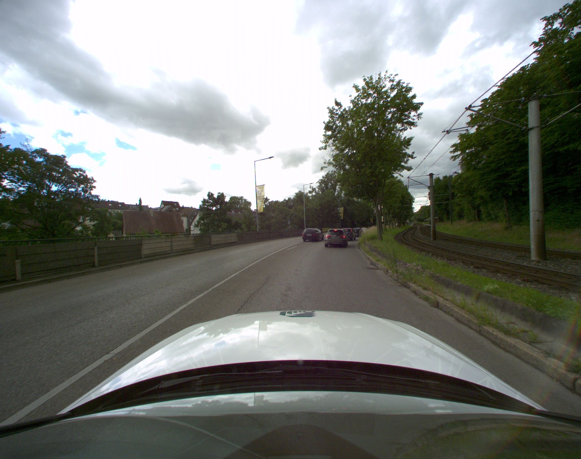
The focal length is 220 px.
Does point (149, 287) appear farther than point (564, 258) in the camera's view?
No

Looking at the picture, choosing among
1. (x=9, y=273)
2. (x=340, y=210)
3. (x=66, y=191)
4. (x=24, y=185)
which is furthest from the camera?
(x=340, y=210)

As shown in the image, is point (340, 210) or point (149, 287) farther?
point (340, 210)

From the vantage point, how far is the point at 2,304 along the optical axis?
4435 millimetres

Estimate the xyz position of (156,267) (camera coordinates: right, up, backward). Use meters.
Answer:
(-5.41, -1.54, -8.52)

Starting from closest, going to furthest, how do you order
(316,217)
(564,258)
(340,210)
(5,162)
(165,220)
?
(564,258)
(5,162)
(165,220)
(316,217)
(340,210)

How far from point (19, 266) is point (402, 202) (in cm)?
7387

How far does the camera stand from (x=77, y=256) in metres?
7.31

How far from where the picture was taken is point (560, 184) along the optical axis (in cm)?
1622

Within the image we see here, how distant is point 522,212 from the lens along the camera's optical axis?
22278 millimetres

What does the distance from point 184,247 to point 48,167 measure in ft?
26.7

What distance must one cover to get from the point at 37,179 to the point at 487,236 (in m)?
35.9

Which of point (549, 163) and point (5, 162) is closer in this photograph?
point (5, 162)

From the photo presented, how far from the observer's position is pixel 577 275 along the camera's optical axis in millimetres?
6037

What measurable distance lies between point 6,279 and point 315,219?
189ft

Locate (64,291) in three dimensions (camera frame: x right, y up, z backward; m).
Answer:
(-5.70, -1.54, -5.38)

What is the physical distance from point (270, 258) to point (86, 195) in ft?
43.5

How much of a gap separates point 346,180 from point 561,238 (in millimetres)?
14818

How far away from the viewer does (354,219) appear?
3122 inches

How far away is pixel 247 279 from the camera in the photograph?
6700 mm

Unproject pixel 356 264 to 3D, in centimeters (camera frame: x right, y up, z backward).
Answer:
(273, -156, -957)

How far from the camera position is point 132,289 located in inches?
223

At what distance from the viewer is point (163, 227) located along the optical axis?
48.8 meters
